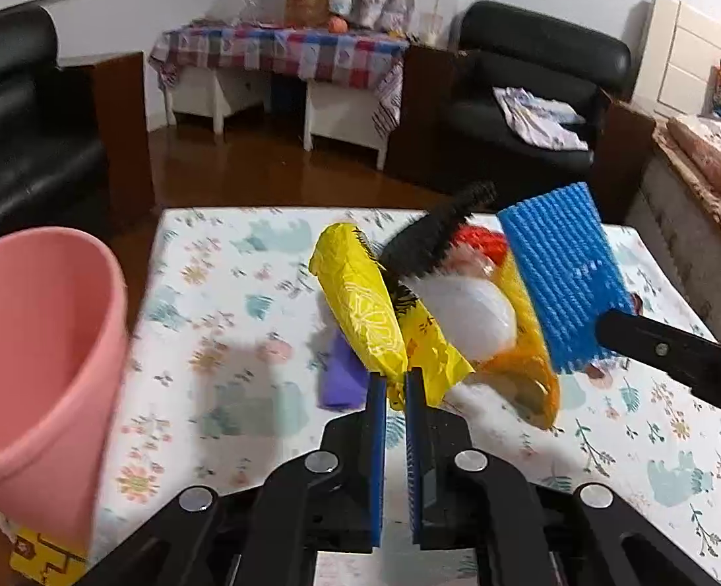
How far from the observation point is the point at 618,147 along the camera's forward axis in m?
1.077

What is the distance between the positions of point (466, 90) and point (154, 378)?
1527 mm

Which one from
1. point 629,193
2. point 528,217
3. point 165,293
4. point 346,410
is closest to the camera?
point 528,217

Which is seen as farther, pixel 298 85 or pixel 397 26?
pixel 298 85

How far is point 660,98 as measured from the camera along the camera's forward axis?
4.300ft

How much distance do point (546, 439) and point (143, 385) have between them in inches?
9.62

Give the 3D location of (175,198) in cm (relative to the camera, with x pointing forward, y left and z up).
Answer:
(132.5, 66.9, 33.1)

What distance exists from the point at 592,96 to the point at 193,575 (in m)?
1.866

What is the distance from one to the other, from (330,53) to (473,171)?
717 millimetres

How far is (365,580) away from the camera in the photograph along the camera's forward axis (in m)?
0.155

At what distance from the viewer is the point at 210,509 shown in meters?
0.066

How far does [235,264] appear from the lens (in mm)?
309

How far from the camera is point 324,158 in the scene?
1667 mm

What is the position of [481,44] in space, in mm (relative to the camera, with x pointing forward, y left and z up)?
(1510, -521, 1111)

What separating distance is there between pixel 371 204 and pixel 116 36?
1.462 m

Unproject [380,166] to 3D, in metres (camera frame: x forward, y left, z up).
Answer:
(1.601, -0.079, 0.515)

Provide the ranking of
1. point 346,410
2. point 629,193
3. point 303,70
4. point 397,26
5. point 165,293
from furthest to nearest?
point 397,26, point 303,70, point 629,193, point 165,293, point 346,410

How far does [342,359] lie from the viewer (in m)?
0.238

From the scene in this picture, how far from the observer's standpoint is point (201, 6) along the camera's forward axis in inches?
66.13

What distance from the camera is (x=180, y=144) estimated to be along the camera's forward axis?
1706mm

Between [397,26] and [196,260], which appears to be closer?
[196,260]

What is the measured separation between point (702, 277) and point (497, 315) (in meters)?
0.746

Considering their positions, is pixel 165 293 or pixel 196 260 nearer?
pixel 165 293
